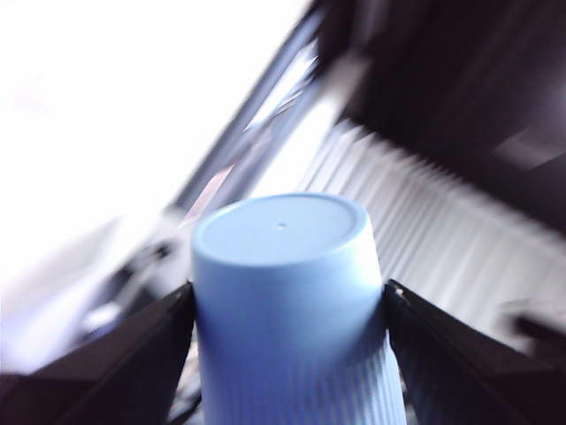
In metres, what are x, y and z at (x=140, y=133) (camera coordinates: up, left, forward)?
(0.241, 0.451, 1.216)

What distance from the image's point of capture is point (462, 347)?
0.09m

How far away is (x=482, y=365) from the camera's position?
8.1 cm

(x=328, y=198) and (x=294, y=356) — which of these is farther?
(x=328, y=198)

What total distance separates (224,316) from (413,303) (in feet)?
0.17

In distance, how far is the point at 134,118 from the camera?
116.9 cm

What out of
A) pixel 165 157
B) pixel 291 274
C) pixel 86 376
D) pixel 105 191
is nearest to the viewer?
pixel 86 376

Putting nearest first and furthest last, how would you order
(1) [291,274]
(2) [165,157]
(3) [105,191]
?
(1) [291,274], (3) [105,191], (2) [165,157]

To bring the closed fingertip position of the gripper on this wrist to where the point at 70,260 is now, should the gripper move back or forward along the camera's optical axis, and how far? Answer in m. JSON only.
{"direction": "forward", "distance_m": 1.049}

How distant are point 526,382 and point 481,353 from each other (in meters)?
0.02

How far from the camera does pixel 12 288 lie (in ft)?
3.35

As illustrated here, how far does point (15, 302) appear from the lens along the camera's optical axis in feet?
3.45

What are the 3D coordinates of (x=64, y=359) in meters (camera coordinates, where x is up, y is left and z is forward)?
(-0.031, 0.047, 0.084)

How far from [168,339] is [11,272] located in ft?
3.64

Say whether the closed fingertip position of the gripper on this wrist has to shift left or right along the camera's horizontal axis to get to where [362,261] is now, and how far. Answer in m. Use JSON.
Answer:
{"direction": "right", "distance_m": 0.020}

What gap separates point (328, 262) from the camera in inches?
4.10

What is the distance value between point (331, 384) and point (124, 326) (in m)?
0.06

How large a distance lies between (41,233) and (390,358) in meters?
1.12

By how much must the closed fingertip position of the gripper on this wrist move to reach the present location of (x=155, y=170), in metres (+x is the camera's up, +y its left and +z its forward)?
(0.172, 0.456, 1.233)

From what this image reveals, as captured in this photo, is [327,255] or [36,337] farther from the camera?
[36,337]

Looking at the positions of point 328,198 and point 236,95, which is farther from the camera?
point 236,95

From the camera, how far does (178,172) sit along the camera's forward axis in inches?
59.13

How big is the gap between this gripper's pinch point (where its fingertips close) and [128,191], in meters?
1.27

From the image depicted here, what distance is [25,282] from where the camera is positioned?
3.457 ft

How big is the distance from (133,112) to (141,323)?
1175 mm

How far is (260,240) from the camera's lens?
4.43 inches

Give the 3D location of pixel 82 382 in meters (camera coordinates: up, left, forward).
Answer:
(-0.031, 0.038, 0.073)
